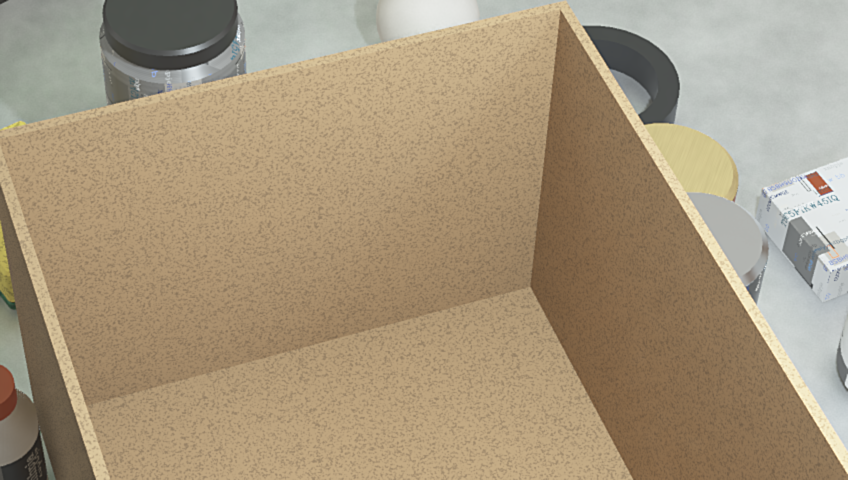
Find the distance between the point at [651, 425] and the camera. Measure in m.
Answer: roughly 1.058 metres
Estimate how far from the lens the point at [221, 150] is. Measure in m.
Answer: roughly 1.020 metres
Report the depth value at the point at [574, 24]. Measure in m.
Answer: roughly 1.028 metres
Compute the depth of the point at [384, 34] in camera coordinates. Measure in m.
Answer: roughly 1.291 metres
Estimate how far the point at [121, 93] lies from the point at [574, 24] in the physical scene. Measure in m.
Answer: roughly 0.276 metres
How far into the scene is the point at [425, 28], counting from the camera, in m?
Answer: roughly 1.273 metres
